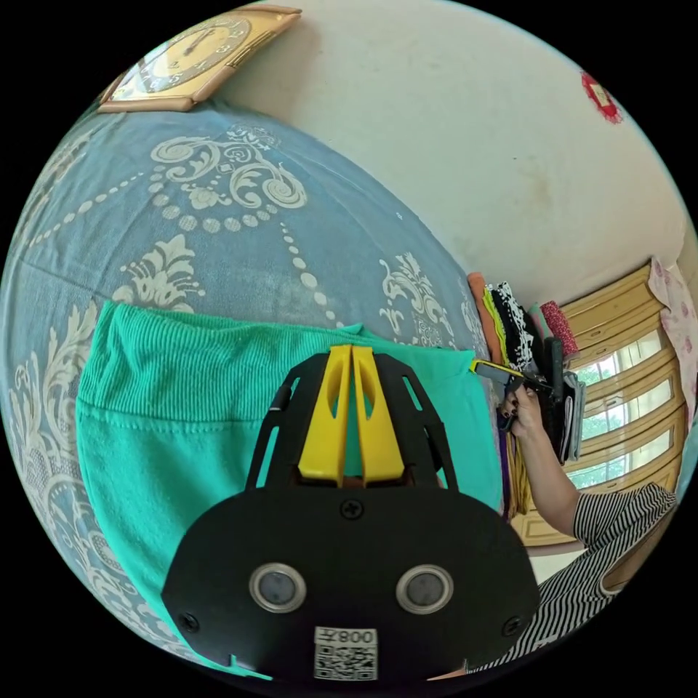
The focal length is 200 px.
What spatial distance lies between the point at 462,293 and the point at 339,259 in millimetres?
750

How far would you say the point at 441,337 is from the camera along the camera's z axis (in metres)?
0.510

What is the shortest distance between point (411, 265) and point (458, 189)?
1.820 ft

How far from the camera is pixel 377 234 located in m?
0.445

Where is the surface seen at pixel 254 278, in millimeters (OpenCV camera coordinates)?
(-114, -90, 216)

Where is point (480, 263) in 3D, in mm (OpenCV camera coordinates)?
(801, -558, 1030)

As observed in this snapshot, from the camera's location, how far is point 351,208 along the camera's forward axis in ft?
1.341

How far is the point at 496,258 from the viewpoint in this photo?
97.5cm

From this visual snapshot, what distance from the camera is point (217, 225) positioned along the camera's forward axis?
7.70 inches

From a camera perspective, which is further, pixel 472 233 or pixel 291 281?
pixel 472 233

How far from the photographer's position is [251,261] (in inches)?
8.59

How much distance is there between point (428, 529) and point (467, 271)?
138.7 cm

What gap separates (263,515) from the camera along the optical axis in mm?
43

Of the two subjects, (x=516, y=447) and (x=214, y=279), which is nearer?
(x=214, y=279)

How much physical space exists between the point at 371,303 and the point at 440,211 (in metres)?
0.787

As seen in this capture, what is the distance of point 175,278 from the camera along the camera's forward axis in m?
0.153

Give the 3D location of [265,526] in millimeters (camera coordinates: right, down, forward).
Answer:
(-24, 47, 41)

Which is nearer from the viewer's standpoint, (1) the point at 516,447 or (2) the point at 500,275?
(1) the point at 516,447

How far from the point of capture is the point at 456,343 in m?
0.583

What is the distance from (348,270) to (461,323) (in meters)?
0.534

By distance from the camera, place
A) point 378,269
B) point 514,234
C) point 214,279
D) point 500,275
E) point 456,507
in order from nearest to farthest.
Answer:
point 456,507 < point 214,279 < point 378,269 < point 514,234 < point 500,275

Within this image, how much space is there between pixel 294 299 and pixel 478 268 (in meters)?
1.291

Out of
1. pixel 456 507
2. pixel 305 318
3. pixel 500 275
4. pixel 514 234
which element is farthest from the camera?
pixel 500 275
